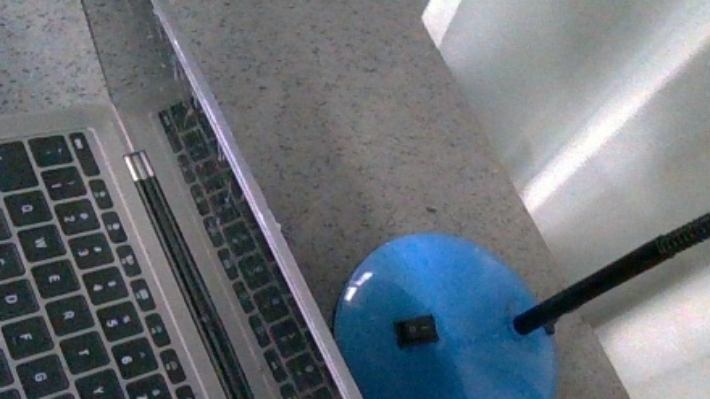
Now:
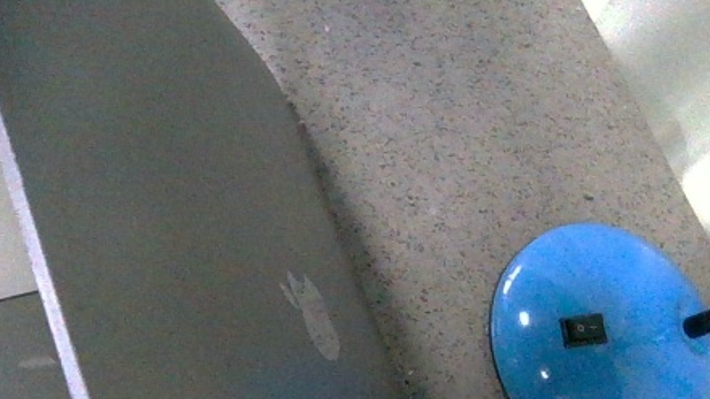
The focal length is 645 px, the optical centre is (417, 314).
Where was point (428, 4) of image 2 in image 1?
[274, 31]
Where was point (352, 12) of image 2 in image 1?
[197, 38]
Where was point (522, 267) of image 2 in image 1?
[362, 275]
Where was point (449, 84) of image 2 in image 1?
[295, 107]
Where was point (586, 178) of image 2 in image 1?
[429, 192]
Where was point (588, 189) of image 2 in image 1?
[430, 202]
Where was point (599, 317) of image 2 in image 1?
[430, 318]
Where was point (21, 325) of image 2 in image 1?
out of view
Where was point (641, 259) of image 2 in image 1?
[477, 264]
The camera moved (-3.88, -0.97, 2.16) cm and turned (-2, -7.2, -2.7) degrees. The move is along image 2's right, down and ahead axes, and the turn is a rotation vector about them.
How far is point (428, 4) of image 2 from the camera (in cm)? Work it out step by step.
Match in image 1: (274, 31)
Lens distortion: small
Without the rotation = (274, 31) rotated by (2, 7.2, 2.7) degrees = (369, 5)
Parallax in x = 369 - 428 = -59 px
Pixels from centre = 369 - 417 = -48 px
Depth = (focal length * move right - pixels from centre * move ahead) / parallax = (645 * (-3.88) - (-48) * 2.16) / (-59) = (-2502.6 - (-103.68)) / (-59) = -2398.92 / (-59) = 40.7 cm
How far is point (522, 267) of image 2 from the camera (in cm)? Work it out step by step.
Match in image 1: (362, 275)
Lens distortion: small
Without the rotation = (362, 275) rotated by (2, 7.2, 2.7) degrees = (446, 252)
Parallax in x = 446 - 522 = -76 px
Pixels from centre = 446 - 417 = 29 px
Depth = (focal length * move right - pixels from centre * move ahead) / parallax = (645 * (-3.88) - 29 * 2.16) / (-76) = (-2502.6 - 62.64) / (-76) = -2565.24 / (-76) = 33.8 cm
